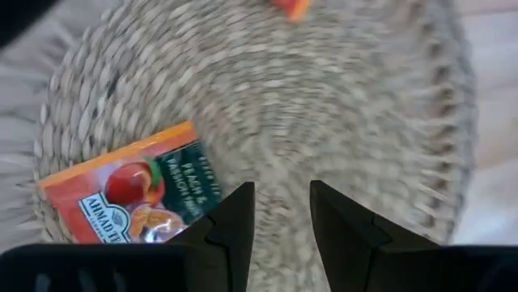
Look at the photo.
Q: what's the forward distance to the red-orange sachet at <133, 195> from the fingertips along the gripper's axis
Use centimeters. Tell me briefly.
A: Something like 2 centimeters.
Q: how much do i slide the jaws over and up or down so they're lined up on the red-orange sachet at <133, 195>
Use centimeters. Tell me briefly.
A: Shift it 7 centimeters to the left and 1 centimeter down.
